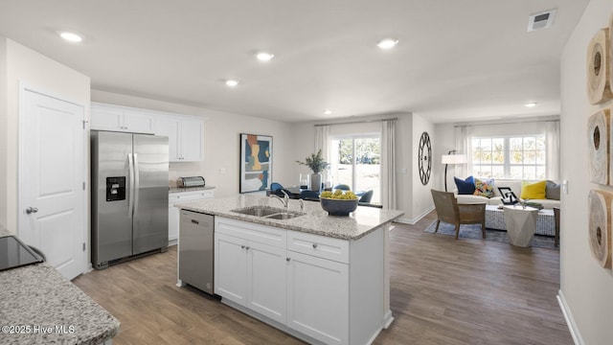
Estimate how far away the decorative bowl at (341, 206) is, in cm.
248.0
